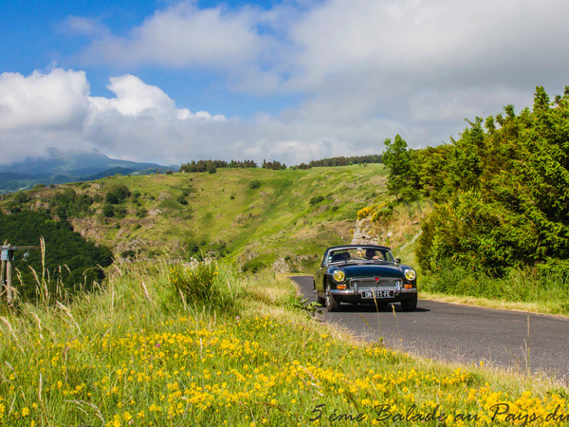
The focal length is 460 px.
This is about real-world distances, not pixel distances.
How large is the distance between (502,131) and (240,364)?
23.9m

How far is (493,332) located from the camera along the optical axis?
7.46m

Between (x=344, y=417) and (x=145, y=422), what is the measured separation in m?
1.10

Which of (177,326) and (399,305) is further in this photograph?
(399,305)

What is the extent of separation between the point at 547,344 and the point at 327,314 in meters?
5.22

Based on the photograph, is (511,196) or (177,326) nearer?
(177,326)

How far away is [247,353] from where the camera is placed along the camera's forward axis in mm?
4181

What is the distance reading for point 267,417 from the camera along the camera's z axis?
2.61 metres

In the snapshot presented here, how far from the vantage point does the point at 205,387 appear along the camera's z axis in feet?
9.70

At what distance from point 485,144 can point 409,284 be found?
837 inches

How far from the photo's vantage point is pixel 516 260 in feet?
48.1

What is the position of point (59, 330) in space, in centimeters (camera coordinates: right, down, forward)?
(-236, 123, 489)

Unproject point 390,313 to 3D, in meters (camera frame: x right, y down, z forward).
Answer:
(2.55, 2.41, 10.91)

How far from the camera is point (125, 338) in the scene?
4.64m

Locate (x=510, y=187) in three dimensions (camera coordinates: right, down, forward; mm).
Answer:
(7563, -872, 14974)

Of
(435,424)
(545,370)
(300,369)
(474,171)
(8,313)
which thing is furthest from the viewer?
(474,171)

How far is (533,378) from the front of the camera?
3707mm

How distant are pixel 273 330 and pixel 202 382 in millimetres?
2521

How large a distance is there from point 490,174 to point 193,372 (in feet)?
64.2

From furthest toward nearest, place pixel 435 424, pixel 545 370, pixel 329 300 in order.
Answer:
pixel 329 300 → pixel 545 370 → pixel 435 424

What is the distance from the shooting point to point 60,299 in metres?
6.19

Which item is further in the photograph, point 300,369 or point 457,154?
point 457,154

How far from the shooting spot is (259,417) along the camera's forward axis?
2654mm
